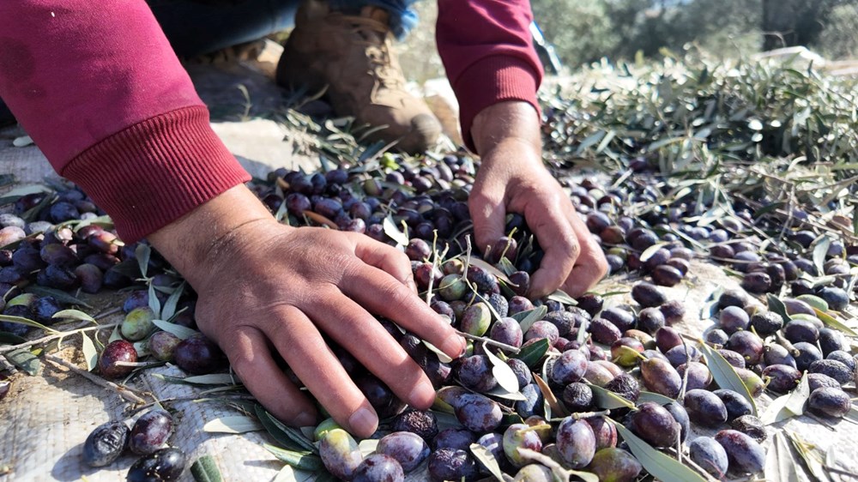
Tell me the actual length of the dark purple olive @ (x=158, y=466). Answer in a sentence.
I make the dark purple olive @ (x=158, y=466) about 2.3 cm.

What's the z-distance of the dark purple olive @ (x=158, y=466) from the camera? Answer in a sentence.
It's roughly 28.3 cm from the lens.

